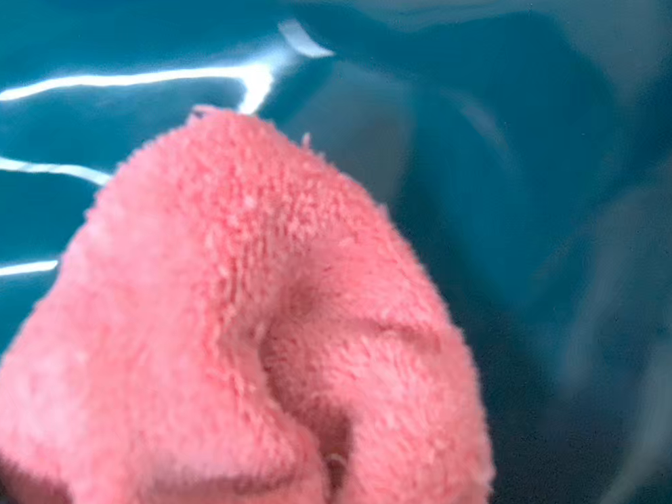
### Which one is more distant from the lens: point [241, 20] or the bunched pink cloth near [242, 346]?
Point [241, 20] is further.

### Work out how far the bunched pink cloth near [242, 346] is from point [128, 472].
It comes to 1.0 inches.

### At what distance from the camera does point [193, 276] appear?
Estimated at 3.0 inches.

### How far does the camera sit from point [253, 185]?
Its depth is about 3.2 inches.

